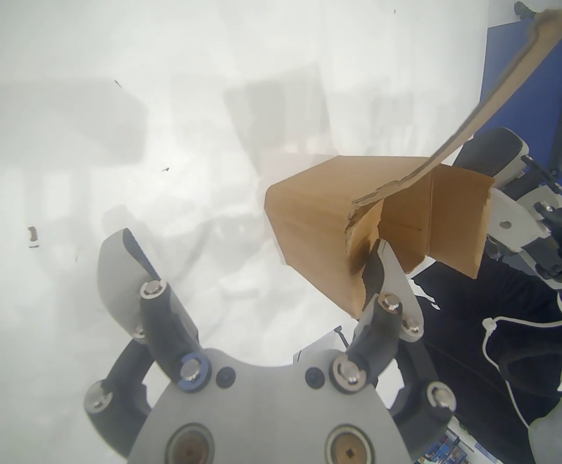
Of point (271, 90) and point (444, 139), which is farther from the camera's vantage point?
point (444, 139)

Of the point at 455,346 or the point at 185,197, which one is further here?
the point at 455,346

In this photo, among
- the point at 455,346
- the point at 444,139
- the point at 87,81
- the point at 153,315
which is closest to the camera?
the point at 153,315

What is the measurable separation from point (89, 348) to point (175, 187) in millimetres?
122

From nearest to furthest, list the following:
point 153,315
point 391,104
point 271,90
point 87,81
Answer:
point 153,315 → point 87,81 → point 271,90 → point 391,104

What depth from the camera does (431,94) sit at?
0.230 m

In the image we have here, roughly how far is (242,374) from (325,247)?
0.263 feet

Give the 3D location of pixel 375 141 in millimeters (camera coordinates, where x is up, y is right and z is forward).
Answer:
(90, 103, 207)

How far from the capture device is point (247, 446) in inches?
1.75

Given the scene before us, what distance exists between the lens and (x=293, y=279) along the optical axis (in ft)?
0.686

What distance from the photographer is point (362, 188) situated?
10.9cm

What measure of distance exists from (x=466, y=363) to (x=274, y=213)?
687 millimetres

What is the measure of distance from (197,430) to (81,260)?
0.121 m

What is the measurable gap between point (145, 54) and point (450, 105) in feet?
1.125

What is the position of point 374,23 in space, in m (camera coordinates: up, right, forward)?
(0.176, 0.086, 0.164)

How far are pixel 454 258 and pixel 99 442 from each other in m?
0.319

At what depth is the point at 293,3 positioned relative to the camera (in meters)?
0.130

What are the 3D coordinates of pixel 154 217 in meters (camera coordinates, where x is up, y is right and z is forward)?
(0.009, -0.074, 0.129)

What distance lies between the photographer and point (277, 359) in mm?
237

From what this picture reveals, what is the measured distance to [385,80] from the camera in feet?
0.619

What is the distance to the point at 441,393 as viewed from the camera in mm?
61

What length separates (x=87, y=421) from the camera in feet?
0.472
